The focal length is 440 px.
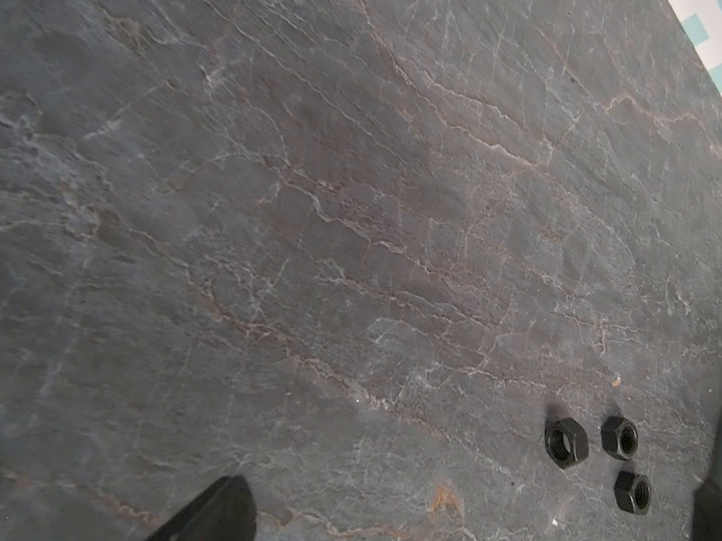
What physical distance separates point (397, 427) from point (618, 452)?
14.4cm

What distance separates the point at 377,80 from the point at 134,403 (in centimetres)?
15.8

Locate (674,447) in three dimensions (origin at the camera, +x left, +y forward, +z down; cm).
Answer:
(-22.0, 27.4, 11.8)

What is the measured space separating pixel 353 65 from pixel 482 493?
0.662 feet

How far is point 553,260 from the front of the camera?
0.821 feet

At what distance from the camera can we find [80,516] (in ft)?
0.518

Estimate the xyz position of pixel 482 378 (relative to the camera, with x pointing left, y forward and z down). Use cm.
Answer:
(-6.3, 21.9, 5.1)

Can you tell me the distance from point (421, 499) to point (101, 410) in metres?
0.124

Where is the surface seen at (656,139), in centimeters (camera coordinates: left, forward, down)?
(-24.1, 31.5, -10.1)

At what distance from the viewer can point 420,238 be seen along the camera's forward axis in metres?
0.216

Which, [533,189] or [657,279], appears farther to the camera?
[657,279]

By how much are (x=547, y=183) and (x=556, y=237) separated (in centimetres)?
3.2

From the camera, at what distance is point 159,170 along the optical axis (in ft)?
0.584

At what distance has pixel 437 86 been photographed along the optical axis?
0.232m

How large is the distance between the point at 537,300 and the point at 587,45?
19.0cm

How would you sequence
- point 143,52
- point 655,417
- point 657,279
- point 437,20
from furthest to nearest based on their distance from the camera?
1. point 657,279
2. point 655,417
3. point 437,20
4. point 143,52

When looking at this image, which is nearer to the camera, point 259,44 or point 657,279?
point 259,44

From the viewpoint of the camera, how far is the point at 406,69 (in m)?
0.226

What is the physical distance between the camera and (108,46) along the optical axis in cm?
17.7

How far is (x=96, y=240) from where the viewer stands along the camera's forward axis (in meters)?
0.169

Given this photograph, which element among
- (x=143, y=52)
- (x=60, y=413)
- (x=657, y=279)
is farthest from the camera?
(x=657, y=279)

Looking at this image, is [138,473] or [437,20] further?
[437,20]

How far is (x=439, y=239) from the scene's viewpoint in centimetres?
22.0
